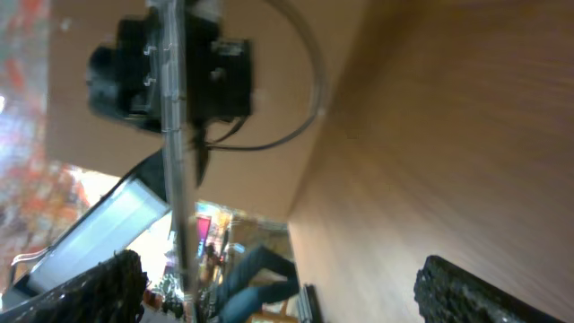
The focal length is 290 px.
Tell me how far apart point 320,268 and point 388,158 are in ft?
0.991

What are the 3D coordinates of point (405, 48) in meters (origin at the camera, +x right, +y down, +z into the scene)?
(0.222, -0.204, 0.531)

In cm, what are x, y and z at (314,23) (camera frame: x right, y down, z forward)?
(8.0, -36.8, 78.0)

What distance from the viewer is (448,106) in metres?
0.388

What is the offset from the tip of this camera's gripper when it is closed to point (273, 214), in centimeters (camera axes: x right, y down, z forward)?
(-3.5, 15.1, 90.2)

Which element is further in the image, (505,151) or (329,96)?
(329,96)

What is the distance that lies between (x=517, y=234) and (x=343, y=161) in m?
0.424

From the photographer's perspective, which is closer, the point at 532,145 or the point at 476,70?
the point at 532,145

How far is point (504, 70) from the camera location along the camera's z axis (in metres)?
0.319

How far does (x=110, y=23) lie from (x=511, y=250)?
0.939 m

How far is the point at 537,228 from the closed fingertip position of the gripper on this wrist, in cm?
26.6

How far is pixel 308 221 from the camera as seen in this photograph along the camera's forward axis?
79.0cm

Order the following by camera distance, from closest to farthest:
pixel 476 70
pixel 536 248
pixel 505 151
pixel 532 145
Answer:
pixel 536 248 < pixel 532 145 < pixel 505 151 < pixel 476 70

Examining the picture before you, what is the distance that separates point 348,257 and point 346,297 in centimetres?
6.7

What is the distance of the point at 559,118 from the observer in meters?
0.253

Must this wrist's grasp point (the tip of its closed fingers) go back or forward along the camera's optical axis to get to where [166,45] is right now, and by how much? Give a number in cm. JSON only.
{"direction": "forward", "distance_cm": 5.8}

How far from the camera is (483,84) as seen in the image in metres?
0.340

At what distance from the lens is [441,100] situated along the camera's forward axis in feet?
1.328

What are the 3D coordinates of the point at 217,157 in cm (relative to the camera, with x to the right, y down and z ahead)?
(-20.6, -0.9, 89.7)

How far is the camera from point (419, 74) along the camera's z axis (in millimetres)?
471

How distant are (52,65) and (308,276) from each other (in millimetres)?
860

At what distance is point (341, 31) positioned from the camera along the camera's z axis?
2.605ft

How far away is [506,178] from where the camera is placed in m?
0.285

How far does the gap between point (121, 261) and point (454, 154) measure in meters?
0.376

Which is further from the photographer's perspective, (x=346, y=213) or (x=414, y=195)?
(x=346, y=213)

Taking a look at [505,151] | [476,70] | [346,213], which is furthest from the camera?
[346,213]

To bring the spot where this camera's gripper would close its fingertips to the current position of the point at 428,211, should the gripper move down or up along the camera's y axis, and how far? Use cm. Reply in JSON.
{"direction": "down", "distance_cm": 3.1}
